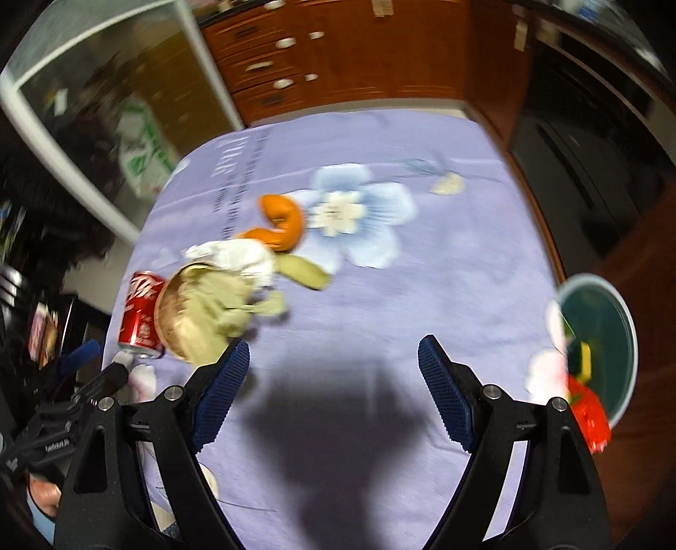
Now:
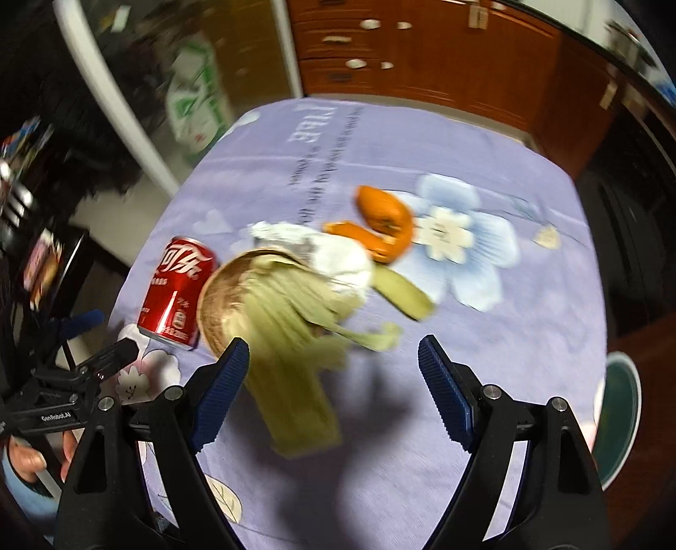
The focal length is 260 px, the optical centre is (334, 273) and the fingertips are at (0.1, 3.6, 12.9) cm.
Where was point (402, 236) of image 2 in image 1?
[287, 224]
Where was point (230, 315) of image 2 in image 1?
[180, 320]
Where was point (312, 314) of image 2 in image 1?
[229, 303]
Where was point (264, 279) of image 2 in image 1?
[195, 286]
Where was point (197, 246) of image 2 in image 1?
[151, 275]
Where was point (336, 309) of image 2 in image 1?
[243, 293]
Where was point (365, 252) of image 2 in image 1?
[262, 246]
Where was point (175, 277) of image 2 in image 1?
[138, 301]
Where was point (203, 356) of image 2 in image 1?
[170, 358]
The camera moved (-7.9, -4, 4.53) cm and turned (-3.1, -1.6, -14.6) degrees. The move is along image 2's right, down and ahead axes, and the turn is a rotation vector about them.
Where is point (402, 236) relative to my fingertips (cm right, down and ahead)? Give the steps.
Match in image 1: (287, 224)
Lens distortion: small
Corrected for the turn = (287, 224) rotated by (3.1, 1.6, 14.6) degrees = (310, 200)
Shift in x = 310 - 402 = -92 px
Pixels from centre = 310 - 334 = -24 px
Depth = (focal length × move right - pixels from centre × move ahead) / shift = (260 × (-7.9) - (-24) × 4.53) / (-92) = (-2054 - (-108.72)) / (-92) = -1945.28 / (-92) = 21.1 cm
Right of the camera ≈ 5.7 cm
Down from the camera ≈ -3.1 cm
Offset = (right, down, depth) - fingertips = (5.7, -3.1, 21.1) - (0.1, 3.6, 12.9) = (5.6, -6.7, 8.2) cm
Between the fingers? no
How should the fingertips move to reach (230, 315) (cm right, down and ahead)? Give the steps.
Match in image 1: (180, 320)
Lens distortion: noticeable, but triangulation still works here
Corrected for the turn = (180, 320) rotated by (3.1, 1.6, 14.6) degrees = (185, 267)
Shift in y = 267 - 315 = -48 px
Pixels from centre = 267 - 273 = -6 px
Depth = (focal length × move down - pixels from centre × move ahead) / shift = (260 × (-4) - (-6) × 4.53) / (-48) = (-1040 - (-27.18)) / (-48) = -1012.82 / (-48) = 21.1 cm
Right of the camera ≈ -9.0 cm
Down from the camera ≈ 3.6 cm
Offset = (right, down, depth) - fingertips = (-9.0, 3.6, 21.1) - (0.1, 3.6, 12.9) = (-9.1, 0.0, 8.2) cm
Between the fingers? no
